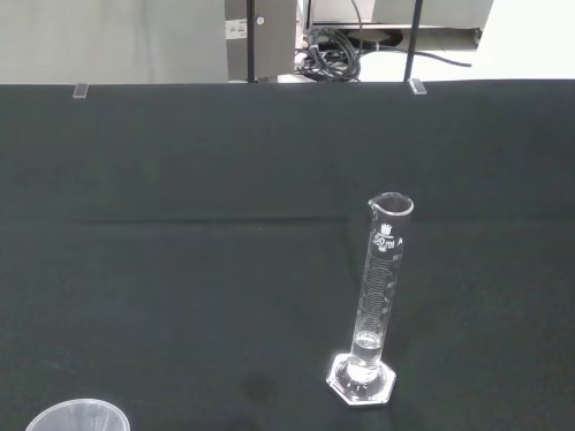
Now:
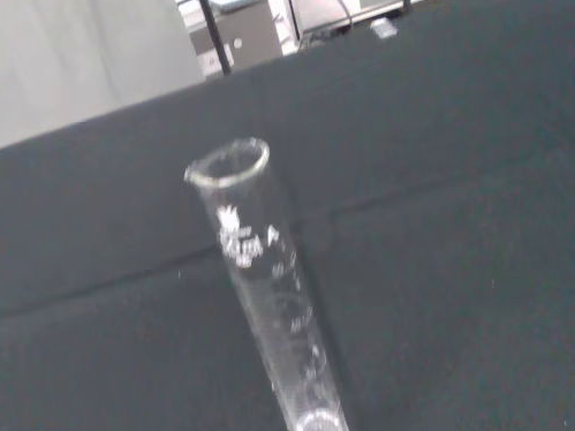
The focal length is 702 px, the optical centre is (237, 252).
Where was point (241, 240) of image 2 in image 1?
[386, 239]
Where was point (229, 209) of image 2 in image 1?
[388, 226]
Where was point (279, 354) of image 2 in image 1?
[371, 297]
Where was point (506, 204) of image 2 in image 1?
[479, 244]
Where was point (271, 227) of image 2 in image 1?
[401, 238]
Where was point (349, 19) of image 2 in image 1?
[359, 25]
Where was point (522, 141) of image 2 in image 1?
[497, 205]
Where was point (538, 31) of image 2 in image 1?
[524, 128]
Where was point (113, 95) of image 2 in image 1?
[142, 33]
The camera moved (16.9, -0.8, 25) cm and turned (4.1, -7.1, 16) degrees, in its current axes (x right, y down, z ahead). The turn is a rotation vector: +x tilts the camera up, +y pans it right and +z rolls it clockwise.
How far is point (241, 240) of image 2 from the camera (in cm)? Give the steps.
In image 1: (386, 239)
Lens distortion: small
Without the rotation = (386, 239) rotated by (-4.1, 7.1, -16) degrees = (476, 235)
Parallax in x = 476 - 241 = 235 px
Pixels from centre = 476 - 237 = 239 px
Depth = (focal length * move right - pixels from centre * move ahead) / parallax = (702 * 16.9 - 239 * 25) / 235 = (11863.8 - 5975) / 235 = 5888.8 / 235 = 25.1 cm
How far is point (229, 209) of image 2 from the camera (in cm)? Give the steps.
In image 1: (388, 226)
Lens distortion: small
Without the rotation = (388, 226) rotated by (-4.1, 7.1, -16) degrees = (474, 221)
Parallax in x = 474 - 229 = 245 px
Pixels from centre = 474 - 237 = 237 px
Depth = (focal length * move right - pixels from centre * move ahead) / parallax = (702 * 16.9 - 237 * 25) / 245 = (11863.8 - 5925) / 245 = 5938.8 / 245 = 24.2 cm
